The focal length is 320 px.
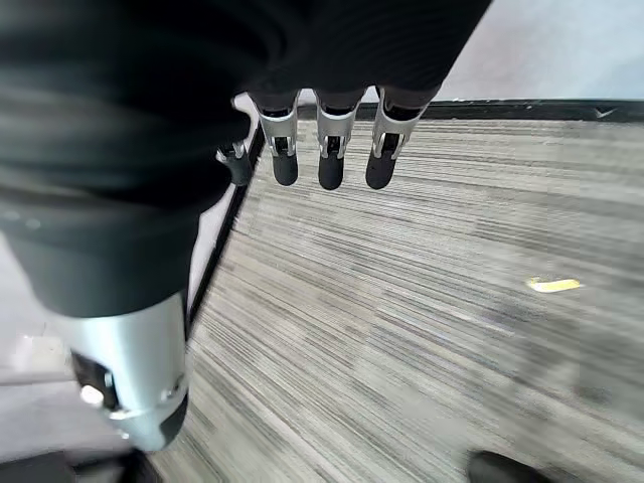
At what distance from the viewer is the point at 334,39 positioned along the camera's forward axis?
6.8cm

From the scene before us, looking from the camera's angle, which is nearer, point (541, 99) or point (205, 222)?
point (541, 99)

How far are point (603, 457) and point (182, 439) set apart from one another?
89.3 centimetres

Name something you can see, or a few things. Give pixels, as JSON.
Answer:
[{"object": "small yellow scrap", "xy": [553, 286]}]

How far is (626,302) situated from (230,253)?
0.834 meters

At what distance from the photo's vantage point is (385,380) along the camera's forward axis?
615 millimetres

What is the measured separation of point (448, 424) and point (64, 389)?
818 mm

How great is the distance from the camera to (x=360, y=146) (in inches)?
30.01

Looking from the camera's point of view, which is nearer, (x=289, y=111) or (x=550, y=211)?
(x=289, y=111)

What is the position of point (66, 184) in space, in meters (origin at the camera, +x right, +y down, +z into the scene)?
(-0.036, -0.011, 0.048)

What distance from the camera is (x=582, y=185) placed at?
1.686ft

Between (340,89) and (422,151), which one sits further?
(422,151)

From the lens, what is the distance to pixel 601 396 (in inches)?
17.62

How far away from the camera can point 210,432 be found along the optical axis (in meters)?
0.826

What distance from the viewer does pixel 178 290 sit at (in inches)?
2.75

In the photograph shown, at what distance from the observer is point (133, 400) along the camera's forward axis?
7.3 centimetres

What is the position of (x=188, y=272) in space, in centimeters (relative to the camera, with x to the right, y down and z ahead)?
(-2.7, 0.4, 7.3)

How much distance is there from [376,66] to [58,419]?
38.82 inches
